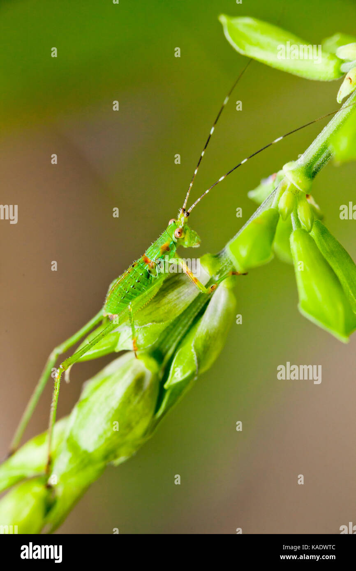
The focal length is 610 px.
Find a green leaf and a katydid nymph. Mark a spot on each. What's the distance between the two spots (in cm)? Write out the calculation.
Green leaf: at (279, 48), depth ≈ 4.7 cm
Katydid nymph: at (135, 289), depth ≈ 5.9 cm
Difference in the image plane ≈ 2.2 cm
Depth difference = 5.9 − 4.7 = 1.2 cm
Total distance = √(difference in the image plane² + depth difference²) = √(2.2² + 1.2²) = 2.5 cm
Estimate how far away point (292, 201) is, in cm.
4.4
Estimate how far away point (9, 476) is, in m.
0.052
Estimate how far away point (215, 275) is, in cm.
4.9
